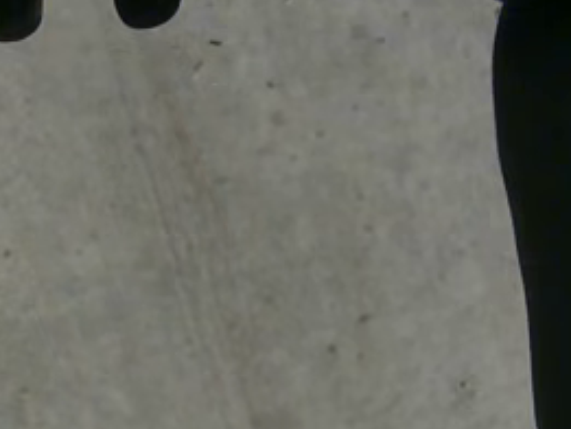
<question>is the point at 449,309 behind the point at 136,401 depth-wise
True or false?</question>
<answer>True.</answer>
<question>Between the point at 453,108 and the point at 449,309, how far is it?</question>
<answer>7.0 in.</answer>
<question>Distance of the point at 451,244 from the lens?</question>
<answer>31.3 in.</answer>
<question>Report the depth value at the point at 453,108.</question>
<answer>31.5 in.</answer>
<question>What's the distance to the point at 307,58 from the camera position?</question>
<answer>29.5 in.</answer>
